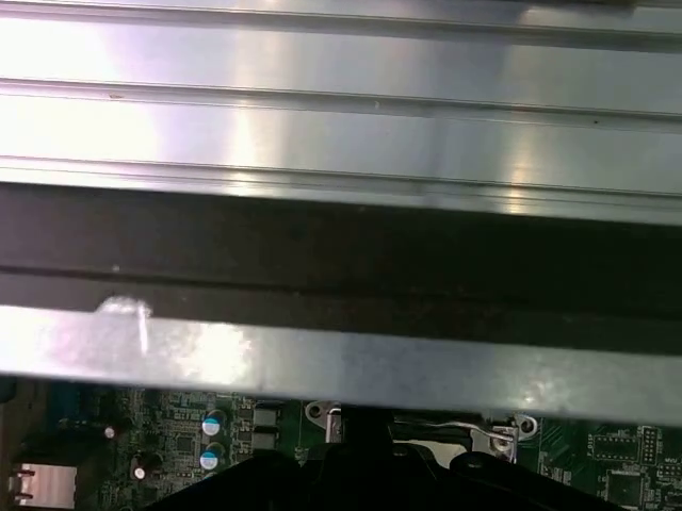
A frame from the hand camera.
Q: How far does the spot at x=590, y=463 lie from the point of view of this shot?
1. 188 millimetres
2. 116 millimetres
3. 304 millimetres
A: 1.
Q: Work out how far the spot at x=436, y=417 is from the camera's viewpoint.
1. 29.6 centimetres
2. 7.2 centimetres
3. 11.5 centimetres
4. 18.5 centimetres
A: 4.
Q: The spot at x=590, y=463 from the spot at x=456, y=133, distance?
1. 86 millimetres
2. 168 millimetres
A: 2.
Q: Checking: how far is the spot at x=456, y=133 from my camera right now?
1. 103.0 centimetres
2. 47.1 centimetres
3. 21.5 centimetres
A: 3.
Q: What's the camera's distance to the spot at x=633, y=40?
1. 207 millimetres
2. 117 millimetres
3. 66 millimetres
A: 1.
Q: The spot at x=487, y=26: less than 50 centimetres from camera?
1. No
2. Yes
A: 2.
